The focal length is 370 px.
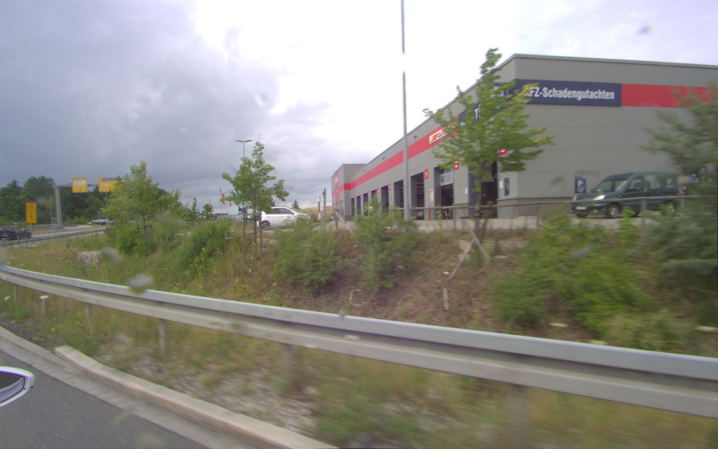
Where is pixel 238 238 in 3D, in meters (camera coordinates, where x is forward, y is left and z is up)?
(16.01, 5.26, -0.28)

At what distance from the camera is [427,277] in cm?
1012

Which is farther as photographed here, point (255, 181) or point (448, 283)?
point (255, 181)

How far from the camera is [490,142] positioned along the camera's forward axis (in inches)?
338

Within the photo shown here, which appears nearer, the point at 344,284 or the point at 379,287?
the point at 379,287

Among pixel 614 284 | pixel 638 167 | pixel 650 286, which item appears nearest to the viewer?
pixel 614 284

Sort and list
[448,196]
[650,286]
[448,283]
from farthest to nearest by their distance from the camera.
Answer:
[448,196], [448,283], [650,286]

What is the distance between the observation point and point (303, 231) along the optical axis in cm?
1368

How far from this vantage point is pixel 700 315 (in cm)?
631

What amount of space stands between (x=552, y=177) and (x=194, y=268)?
16260 mm

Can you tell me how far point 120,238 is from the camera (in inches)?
890

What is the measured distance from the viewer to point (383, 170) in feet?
128

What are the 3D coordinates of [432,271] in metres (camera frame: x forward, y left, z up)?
(10.21, -2.02, -1.08)

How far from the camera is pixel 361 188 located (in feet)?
169

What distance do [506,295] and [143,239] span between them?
74.3 feet

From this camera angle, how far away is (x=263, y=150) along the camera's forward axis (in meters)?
14.3

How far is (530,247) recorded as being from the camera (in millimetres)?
8381

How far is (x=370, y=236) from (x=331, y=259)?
1.48m

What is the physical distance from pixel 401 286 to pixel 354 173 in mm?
51495

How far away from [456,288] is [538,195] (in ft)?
32.9

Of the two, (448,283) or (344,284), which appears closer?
(448,283)

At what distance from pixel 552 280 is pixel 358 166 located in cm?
5474

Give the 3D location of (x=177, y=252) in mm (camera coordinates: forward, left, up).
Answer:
(16650, 8239, -912)
